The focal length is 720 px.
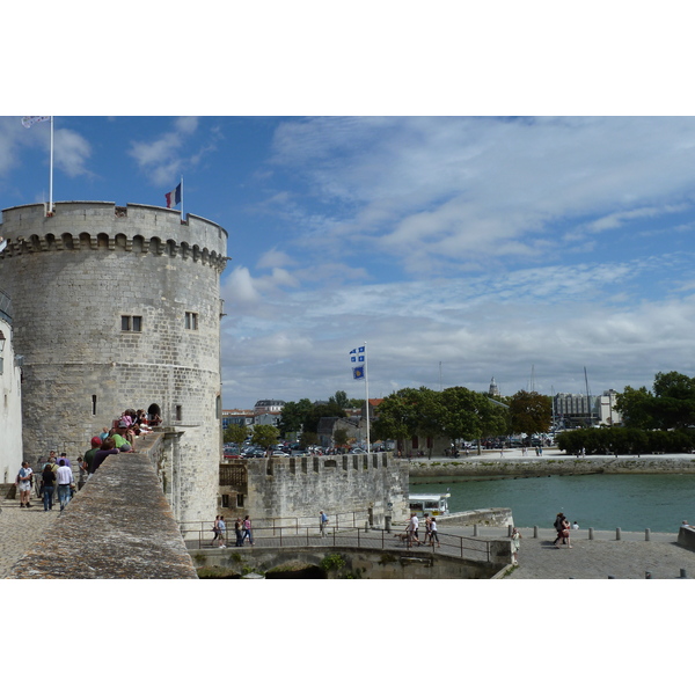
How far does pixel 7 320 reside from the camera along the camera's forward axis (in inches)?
806

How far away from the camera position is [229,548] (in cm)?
2292

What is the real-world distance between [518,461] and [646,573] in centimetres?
6145

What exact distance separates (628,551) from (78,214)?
20.2 meters

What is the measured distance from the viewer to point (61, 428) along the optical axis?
73.4ft

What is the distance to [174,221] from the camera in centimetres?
2377

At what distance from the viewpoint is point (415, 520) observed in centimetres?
2242

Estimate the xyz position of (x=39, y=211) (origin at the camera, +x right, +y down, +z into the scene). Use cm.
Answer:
(-961, -425, 2266)

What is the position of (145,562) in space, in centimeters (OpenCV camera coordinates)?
(-138, 146, 494)

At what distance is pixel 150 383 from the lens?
76.0 feet

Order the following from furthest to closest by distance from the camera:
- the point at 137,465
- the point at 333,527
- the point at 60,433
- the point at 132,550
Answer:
the point at 333,527
the point at 60,433
the point at 137,465
the point at 132,550

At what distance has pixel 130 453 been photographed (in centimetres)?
1152

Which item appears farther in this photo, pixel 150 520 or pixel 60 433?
pixel 60 433

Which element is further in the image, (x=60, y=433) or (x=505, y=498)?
(x=505, y=498)

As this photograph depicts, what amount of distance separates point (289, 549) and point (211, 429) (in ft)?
17.7

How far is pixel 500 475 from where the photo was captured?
7456cm

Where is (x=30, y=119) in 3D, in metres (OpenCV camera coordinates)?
(-9.22, -6.62, 21.09)

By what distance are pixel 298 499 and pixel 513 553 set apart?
10667 millimetres

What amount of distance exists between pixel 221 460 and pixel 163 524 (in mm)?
22966

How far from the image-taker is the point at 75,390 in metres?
22.5

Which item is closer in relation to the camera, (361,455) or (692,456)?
(361,455)

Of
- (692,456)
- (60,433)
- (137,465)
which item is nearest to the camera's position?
(137,465)

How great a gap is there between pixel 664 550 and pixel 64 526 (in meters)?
21.8
